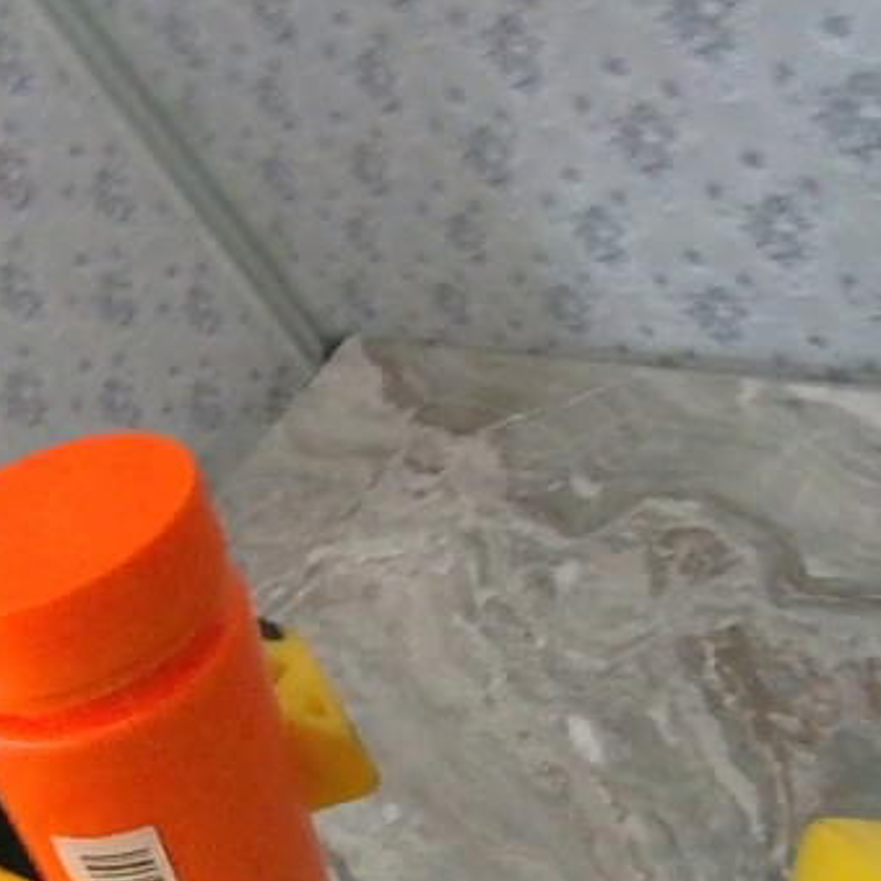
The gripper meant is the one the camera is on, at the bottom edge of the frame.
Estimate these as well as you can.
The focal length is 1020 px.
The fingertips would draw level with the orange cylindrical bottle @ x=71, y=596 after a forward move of 5 cm.
